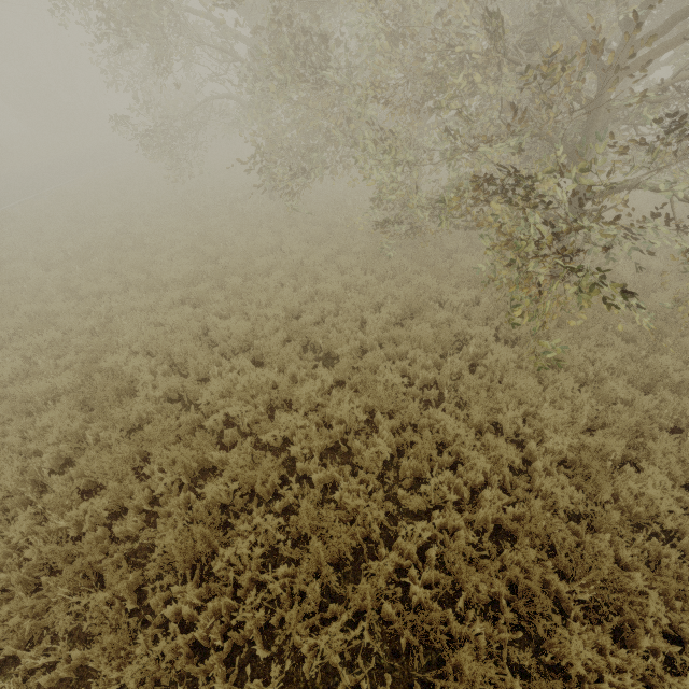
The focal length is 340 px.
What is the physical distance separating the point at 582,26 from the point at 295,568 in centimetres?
1088

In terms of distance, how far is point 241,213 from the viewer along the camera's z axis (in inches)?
571

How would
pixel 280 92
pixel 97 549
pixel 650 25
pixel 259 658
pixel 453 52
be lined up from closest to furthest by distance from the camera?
pixel 259 658
pixel 97 549
pixel 453 52
pixel 280 92
pixel 650 25

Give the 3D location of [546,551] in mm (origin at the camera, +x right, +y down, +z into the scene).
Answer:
(2763, 2836, 4715)

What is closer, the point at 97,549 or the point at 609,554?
the point at 609,554

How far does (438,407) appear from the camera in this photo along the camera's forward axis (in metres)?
6.75

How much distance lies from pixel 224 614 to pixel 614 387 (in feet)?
23.7

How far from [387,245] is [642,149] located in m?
6.84

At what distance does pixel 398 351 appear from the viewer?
25.4 ft

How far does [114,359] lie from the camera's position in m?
7.56

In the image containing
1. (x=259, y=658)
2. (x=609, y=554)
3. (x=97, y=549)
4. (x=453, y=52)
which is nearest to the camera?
(x=259, y=658)

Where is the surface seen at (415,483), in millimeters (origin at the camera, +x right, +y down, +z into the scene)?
(1139, 2251, 5562)

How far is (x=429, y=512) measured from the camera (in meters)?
5.20

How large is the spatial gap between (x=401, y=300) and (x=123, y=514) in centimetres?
703

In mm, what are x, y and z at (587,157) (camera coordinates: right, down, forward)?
(5178, -3984, 7348)

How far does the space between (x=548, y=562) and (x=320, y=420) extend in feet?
12.6

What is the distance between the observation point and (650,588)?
418 centimetres

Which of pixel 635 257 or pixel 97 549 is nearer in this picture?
pixel 97 549

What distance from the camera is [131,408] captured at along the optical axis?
267 inches

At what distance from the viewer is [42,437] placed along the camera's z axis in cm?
641

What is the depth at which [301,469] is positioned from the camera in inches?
226

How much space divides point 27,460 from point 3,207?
19.7 metres

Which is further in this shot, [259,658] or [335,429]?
[335,429]
